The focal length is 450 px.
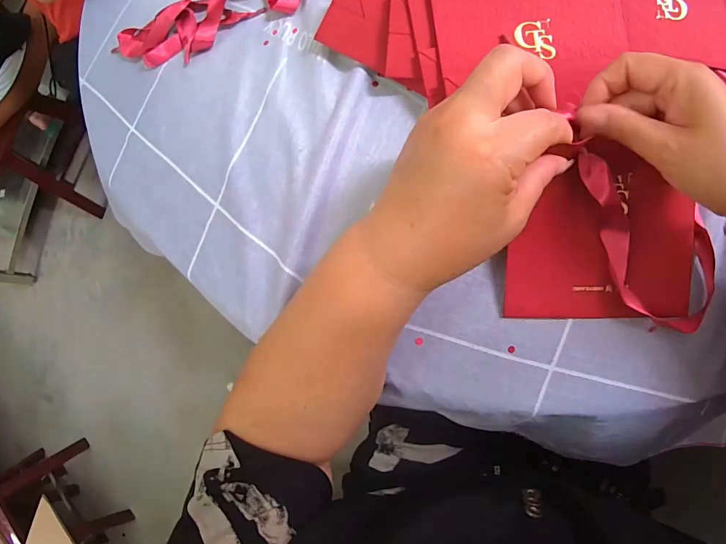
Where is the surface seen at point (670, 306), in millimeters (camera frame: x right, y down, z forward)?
(219, 28, 267)

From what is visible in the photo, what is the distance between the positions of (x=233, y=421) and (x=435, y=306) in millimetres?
165

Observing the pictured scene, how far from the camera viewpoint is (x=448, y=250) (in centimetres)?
21.0

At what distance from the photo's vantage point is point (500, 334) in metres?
0.299

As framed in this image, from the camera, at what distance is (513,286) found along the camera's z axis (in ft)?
0.964

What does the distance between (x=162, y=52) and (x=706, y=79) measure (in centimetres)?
47.5

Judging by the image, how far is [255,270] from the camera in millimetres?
348

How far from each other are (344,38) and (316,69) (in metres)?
0.038

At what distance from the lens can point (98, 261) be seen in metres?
1.543

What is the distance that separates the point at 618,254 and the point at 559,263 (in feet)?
0.137

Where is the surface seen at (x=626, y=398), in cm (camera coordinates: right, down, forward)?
(18.5, 9.5, 27.2)

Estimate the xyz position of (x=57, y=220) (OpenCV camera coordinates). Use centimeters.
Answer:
(-143.4, -20.9, 170.8)

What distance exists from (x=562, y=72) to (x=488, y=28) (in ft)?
0.203

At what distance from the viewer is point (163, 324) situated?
139.1 centimetres

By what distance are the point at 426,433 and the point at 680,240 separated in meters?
0.374

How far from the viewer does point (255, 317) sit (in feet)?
1.143

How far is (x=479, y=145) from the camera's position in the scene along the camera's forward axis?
0.185 meters

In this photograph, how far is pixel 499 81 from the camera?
0.187 meters

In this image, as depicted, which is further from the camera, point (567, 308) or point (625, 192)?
point (567, 308)
